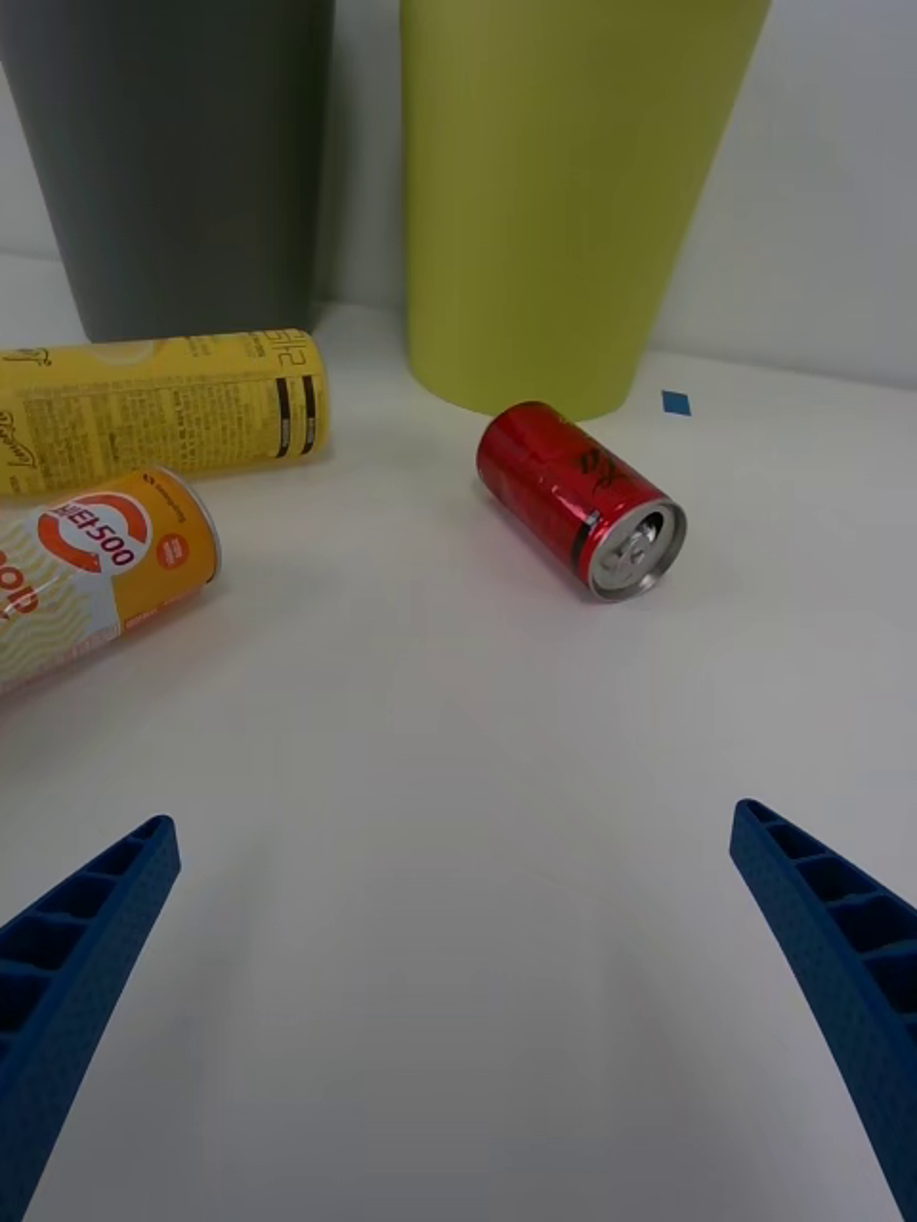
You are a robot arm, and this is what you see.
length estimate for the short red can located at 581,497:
11 centimetres.
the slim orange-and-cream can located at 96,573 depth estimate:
25 centimetres.
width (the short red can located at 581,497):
5 centimetres.
